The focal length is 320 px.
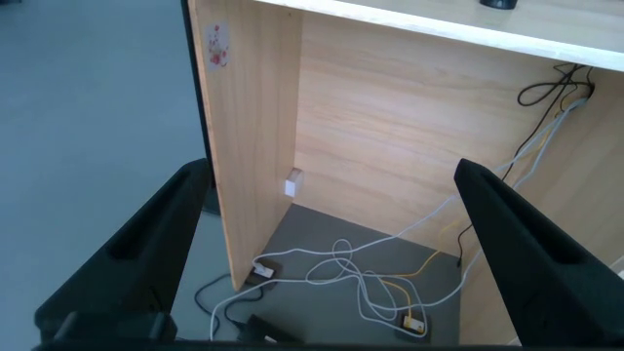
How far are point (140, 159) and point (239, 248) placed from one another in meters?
0.971

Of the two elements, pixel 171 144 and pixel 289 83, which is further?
pixel 171 144

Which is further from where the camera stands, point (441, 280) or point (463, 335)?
point (441, 280)

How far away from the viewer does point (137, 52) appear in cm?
247.0

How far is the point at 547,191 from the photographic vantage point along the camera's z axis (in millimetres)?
848

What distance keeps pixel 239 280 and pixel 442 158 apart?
82.0cm

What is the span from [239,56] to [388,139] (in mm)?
602

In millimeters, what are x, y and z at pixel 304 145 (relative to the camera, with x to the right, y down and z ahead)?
(-36, -132, 1255)

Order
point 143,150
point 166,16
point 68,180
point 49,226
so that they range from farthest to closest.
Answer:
point 166,16 → point 143,150 → point 68,180 → point 49,226

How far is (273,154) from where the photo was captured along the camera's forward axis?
107.7 cm

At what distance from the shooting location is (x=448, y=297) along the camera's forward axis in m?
1.200

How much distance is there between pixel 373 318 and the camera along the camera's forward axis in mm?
1146

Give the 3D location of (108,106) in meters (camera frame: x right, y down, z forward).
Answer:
(-1.270, -0.452, 1.987)

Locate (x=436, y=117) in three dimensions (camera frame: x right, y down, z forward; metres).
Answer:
(0.381, -0.195, 1.010)

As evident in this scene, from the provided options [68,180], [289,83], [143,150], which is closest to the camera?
[289,83]

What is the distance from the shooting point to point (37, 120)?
1868 millimetres

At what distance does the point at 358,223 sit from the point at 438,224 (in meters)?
0.328

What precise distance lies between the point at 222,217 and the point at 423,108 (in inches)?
26.96

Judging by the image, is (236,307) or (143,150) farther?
(143,150)

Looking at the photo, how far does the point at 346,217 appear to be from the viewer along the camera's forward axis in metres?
1.429

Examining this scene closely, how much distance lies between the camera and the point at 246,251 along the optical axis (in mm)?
1120

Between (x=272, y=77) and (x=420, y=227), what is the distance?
32.84 inches

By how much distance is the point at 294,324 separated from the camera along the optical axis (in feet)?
3.678
